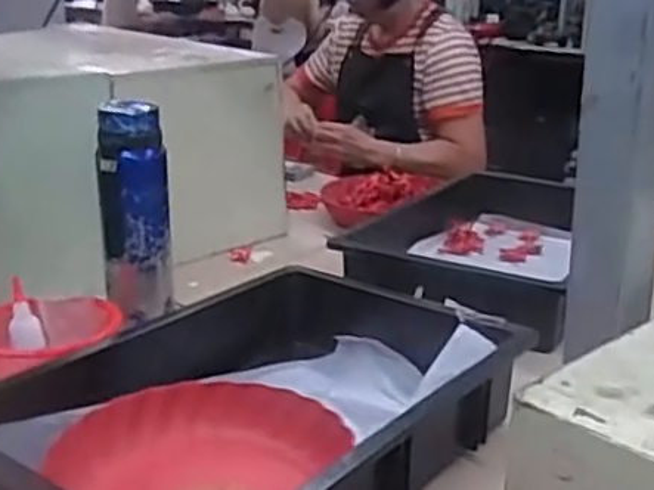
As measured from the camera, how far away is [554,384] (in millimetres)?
331

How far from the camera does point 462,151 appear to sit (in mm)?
1765

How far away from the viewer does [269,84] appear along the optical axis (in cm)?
131.8

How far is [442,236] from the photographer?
4.414 feet

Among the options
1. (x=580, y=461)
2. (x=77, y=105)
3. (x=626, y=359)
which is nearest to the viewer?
(x=580, y=461)

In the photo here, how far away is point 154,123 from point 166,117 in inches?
8.41

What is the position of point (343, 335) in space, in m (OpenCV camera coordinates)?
(0.018, 0.100, 0.955)

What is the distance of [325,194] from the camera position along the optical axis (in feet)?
5.094

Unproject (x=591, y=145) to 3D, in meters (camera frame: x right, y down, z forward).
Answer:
(0.119, -0.045, 0.389)

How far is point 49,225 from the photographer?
105.5 cm

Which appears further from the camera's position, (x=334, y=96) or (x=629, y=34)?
(x=334, y=96)

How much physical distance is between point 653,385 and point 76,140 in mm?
881

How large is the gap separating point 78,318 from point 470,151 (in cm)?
100.2

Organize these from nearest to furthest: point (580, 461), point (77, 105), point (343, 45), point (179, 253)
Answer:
point (580, 461)
point (77, 105)
point (179, 253)
point (343, 45)

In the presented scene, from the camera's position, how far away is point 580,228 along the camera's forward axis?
1.320ft

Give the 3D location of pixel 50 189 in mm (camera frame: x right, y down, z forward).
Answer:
(-331, -66, 1052)

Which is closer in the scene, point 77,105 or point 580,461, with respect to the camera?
point 580,461

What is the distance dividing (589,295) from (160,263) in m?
0.715

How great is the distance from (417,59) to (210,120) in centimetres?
66.6

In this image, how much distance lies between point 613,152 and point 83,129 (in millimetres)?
827

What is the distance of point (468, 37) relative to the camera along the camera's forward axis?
1.750m

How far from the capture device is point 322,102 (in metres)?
1.984

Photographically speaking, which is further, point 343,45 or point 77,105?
point 343,45
